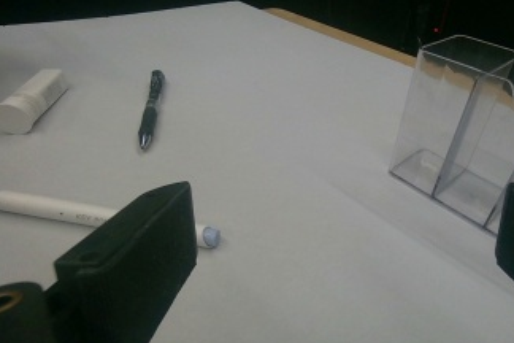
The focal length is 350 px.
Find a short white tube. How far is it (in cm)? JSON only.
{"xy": [29, 100], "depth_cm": 28.5}
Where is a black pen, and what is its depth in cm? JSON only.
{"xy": [149, 108], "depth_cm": 31.1}
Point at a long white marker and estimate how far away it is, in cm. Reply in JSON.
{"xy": [92, 215], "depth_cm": 20.7}
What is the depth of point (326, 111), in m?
0.355
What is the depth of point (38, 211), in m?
0.208
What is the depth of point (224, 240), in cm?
21.2
